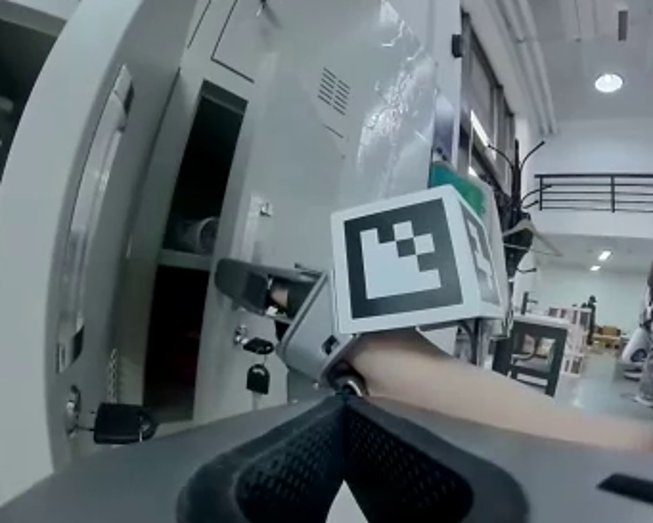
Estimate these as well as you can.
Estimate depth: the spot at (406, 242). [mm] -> The camera sees the spot at (406, 242) at a depth of 129 mm.
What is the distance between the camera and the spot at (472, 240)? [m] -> From the lens, the spot at (472, 240) is about 0.126 m away.
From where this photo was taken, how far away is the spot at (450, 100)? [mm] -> The z-distance from the camera to the spot at (450, 100) is 1822 mm.
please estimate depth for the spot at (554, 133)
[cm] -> The distance from the camera to the spot at (554, 133) is 513.7 cm.
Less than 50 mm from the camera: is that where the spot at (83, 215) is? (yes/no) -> no
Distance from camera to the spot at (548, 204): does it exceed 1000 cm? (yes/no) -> no
